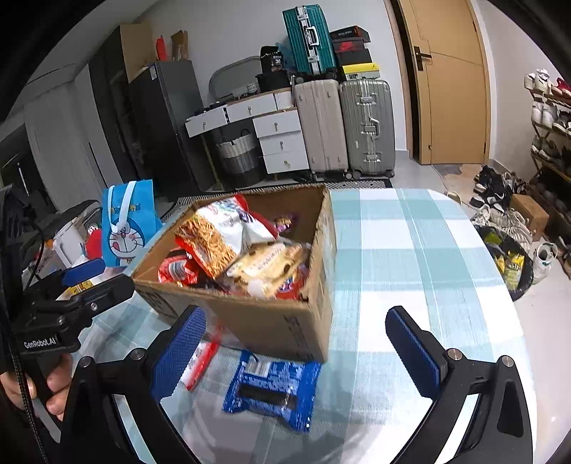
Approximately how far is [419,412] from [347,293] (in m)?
0.168

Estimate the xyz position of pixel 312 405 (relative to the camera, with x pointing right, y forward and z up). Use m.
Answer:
(0.015, 0.158, -0.140)

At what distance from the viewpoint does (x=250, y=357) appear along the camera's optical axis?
20.0 centimetres

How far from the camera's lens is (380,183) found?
1.525m

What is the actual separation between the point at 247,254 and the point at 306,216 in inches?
3.63

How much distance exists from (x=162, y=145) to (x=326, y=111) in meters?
1.628

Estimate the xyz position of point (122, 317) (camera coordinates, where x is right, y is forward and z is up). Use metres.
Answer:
(-0.319, 0.296, -0.129)

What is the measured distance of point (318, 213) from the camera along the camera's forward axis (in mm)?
273

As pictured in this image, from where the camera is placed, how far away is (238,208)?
0.739 ft

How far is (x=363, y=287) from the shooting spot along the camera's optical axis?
0.266m

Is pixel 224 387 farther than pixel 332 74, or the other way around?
pixel 332 74

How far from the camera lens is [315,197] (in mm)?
259

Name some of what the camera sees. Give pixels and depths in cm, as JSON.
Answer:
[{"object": "red-and-silver packet", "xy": [200, 361], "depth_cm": 20.3}, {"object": "table", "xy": [410, 257], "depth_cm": 28.5}, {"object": "noodle-snack bag", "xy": [218, 236], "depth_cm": 20.5}, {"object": "blue cookie packet", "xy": [275, 389], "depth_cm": 16.1}, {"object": "cardboard box", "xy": [286, 325], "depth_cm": 14.9}, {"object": "blue cartoon bag", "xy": [129, 221], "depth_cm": 51.6}]

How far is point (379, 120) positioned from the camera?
1321 mm

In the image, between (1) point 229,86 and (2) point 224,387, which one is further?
(1) point 229,86

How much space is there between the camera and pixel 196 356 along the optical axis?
0.204 meters

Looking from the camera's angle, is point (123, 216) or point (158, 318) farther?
point (123, 216)

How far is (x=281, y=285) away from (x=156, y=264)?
162 mm
